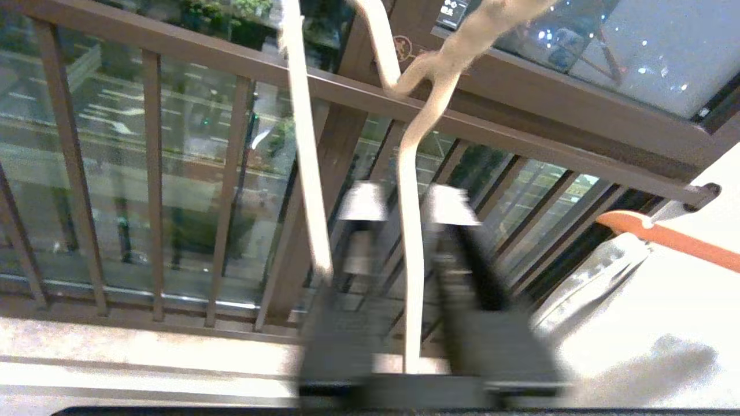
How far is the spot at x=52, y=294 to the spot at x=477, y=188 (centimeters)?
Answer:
In the real scene, the spot at x=52, y=294 and the spot at x=477, y=188 are separated by 104.7 cm, point to point.
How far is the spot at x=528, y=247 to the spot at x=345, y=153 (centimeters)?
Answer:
In the real scene, the spot at x=528, y=247 and the spot at x=345, y=153 are separated by 55.2 cm, point to point.
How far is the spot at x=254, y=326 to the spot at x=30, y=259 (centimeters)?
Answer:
In the real scene, the spot at x=254, y=326 and the spot at x=30, y=259 are separated by 53.3 cm, point to point.
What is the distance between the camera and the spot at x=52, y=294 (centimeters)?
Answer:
Measured from the camera, the spot at x=52, y=294 is 91.3 cm away.
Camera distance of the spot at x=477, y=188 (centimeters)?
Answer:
By my estimate, the spot at x=477, y=188 is 76.0 cm from the camera.
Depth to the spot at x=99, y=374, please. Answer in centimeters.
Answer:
The spot at x=99, y=374 appears at a camera distance of 104.7 cm.
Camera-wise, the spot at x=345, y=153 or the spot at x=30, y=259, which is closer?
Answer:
Measured from the camera, the closer of the spot at x=345, y=153 and the spot at x=30, y=259 is the spot at x=345, y=153.
